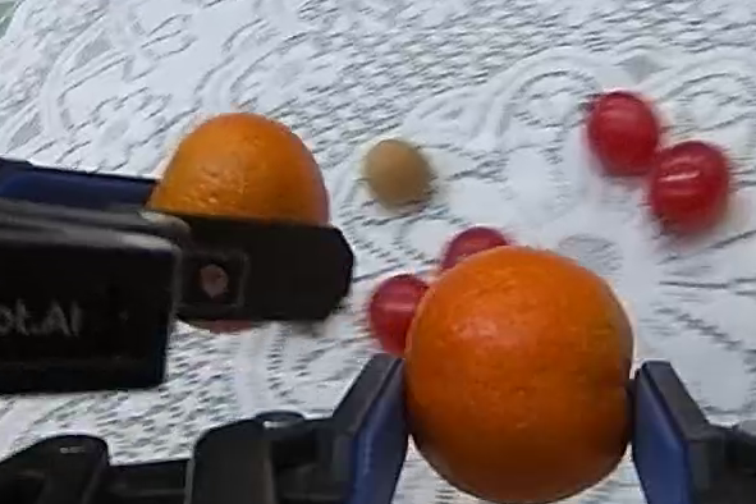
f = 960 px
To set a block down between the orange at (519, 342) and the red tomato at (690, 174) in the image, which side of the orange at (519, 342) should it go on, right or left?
Right.
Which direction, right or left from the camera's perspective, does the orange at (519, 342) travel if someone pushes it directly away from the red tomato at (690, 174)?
Left.
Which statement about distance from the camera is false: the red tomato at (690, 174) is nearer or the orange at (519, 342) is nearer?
The red tomato is nearer.
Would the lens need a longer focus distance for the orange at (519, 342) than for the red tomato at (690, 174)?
No.
